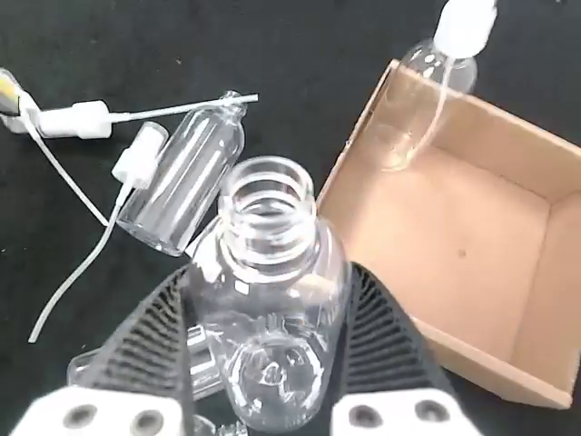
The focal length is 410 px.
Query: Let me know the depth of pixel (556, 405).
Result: 0.206 meters.
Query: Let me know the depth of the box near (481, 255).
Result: 0.275 meters.
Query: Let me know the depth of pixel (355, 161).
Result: 0.290 meters.
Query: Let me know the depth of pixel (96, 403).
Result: 0.077 meters.
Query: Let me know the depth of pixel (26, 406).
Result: 0.225 meters.
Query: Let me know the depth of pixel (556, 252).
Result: 0.257 meters.
